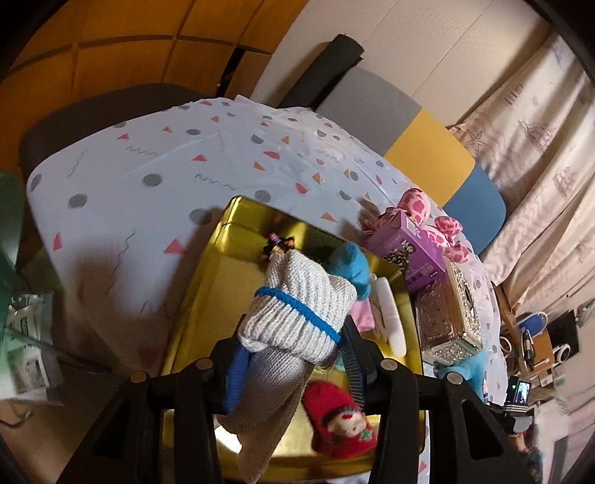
Euclidean distance the surface at column 423, row 94 to the gold tray at pixel column 208, row 283 (meters): 1.348
estimated depth of the pink spotted plush at pixel column 416, row 203 (meters): 0.396
depth reading for the ornate silver box at pixel column 446, row 317 (meters): 0.293
measured depth of the pink cloth at pixel column 362, row 317 (meters): 0.237
range to the gold tray at pixel column 208, row 283 (meters): 0.236
range to the chair at pixel column 427, row 149 (meters): 0.831
distance from camera to the purple box at pixel column 408, row 250 (meters): 0.322
the red doll-face sock at pixel column 340, row 424 distance from viewpoint (meters): 0.175
